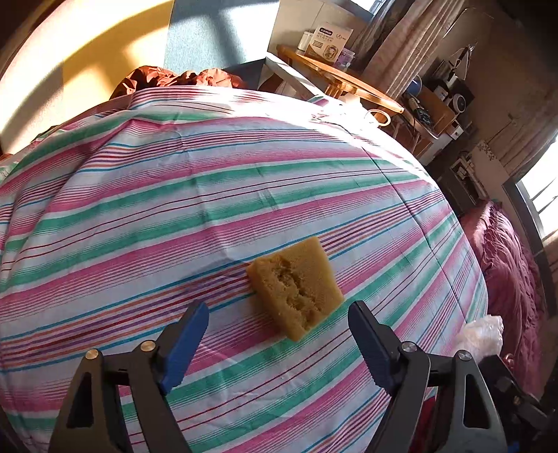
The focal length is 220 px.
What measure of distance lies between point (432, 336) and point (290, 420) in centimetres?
21.9

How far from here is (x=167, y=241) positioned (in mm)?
171

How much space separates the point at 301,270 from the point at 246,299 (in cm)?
5.1

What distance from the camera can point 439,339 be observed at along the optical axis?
8.52 inches

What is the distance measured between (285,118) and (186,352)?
36.8 cm

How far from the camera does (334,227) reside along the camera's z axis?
244 mm

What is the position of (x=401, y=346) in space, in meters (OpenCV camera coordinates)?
(0.051, 0.042, 0.069)

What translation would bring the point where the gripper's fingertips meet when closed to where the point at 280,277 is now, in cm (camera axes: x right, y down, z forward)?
(0.2, -1.0, 2.9)

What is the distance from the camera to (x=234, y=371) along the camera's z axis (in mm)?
140

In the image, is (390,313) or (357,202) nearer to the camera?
(390,313)

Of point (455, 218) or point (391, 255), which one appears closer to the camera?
point (391, 255)

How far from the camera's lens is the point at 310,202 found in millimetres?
247

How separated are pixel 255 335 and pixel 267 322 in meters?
0.015

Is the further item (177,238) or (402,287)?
(402,287)

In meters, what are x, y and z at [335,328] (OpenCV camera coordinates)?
(0.054, 0.078, 0.183)

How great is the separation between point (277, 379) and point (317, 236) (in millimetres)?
149

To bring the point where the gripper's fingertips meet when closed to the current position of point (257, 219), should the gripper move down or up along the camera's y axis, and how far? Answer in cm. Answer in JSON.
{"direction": "up", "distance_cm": 5.9}

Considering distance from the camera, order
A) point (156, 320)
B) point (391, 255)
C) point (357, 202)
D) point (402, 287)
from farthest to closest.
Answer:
point (357, 202)
point (391, 255)
point (402, 287)
point (156, 320)

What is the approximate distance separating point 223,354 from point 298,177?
0.713 ft

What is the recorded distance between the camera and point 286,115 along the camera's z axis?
33.5 cm

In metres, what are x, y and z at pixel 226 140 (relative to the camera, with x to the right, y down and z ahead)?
(-0.066, -0.135, 0.251)

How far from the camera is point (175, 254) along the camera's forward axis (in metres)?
0.168

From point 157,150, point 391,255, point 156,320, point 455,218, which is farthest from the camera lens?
point 455,218

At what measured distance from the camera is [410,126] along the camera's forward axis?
1.148m

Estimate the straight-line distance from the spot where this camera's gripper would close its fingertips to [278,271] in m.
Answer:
0.032

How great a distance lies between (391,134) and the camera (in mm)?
1308

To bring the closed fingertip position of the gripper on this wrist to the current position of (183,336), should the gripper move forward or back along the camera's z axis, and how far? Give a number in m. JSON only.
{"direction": "back", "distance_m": 0.051}
